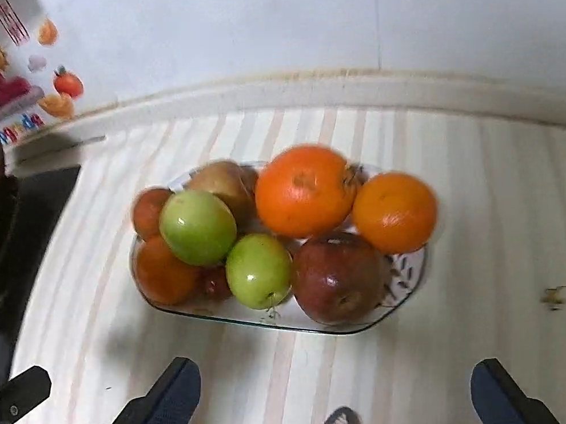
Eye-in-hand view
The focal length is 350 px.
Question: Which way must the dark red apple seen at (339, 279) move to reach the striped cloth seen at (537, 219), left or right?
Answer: right

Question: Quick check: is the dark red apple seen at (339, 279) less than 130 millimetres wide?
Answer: yes

